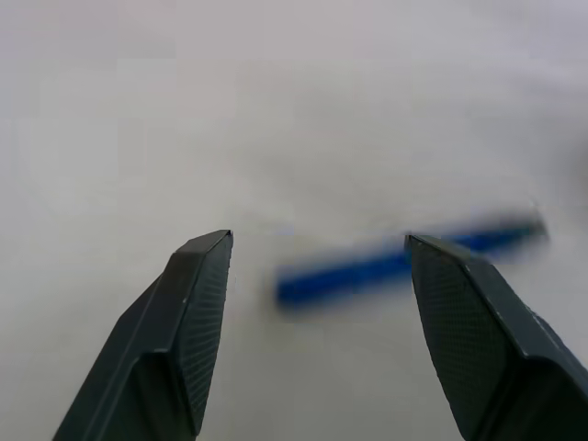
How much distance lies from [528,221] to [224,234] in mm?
135

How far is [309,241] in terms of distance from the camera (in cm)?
13.5

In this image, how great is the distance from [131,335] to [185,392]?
0.045 feet

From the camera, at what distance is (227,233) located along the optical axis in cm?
9.8

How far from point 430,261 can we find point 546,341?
0.031m

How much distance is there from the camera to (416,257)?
0.096 meters

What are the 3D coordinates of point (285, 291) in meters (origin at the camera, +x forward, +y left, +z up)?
(0.119, 0.003, -0.024)

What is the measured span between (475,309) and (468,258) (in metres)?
0.012

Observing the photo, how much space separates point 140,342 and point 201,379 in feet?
0.057

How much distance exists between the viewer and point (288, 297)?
0.118m

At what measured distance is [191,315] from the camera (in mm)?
65

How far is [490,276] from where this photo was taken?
2.71 inches

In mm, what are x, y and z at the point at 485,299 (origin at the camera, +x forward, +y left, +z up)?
(64, -35, -14)

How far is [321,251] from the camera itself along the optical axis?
0.133 m

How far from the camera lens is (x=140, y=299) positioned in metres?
0.067

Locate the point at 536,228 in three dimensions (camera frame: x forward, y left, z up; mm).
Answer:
(153, -105, -4)

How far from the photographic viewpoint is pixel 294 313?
113 millimetres

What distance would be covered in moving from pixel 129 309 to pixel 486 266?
7.0cm
